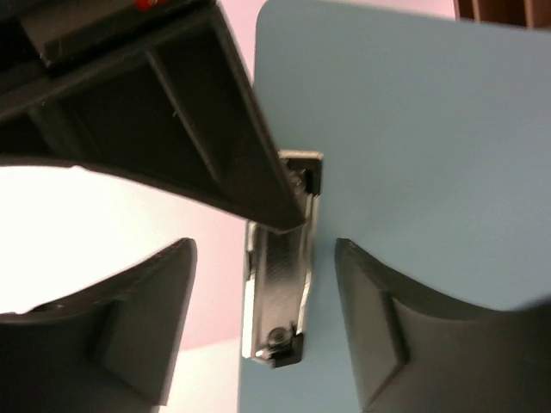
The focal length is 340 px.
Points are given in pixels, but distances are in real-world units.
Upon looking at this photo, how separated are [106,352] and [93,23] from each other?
87 mm

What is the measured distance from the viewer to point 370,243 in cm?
16.5

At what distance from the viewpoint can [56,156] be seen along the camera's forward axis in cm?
10.3

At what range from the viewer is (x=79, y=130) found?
0.10 metres

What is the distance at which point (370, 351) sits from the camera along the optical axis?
11.3cm

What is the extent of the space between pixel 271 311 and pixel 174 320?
4.6 cm

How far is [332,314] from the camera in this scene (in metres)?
0.17

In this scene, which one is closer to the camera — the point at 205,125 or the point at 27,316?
the point at 27,316

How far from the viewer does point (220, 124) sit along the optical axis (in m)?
0.12

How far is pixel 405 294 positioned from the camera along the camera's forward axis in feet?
0.33

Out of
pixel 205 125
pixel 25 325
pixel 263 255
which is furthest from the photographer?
pixel 263 255

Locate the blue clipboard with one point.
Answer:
[413, 155]

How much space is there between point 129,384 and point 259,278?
0.213ft

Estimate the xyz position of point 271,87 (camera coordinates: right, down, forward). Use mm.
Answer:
(-3, -54, 146)

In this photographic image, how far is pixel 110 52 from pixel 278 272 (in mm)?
103

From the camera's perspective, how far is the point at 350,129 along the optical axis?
156 millimetres

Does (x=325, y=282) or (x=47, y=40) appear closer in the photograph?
(x=47, y=40)

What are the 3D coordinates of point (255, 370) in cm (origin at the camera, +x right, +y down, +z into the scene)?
(-1.1, 7.9, 16.7)
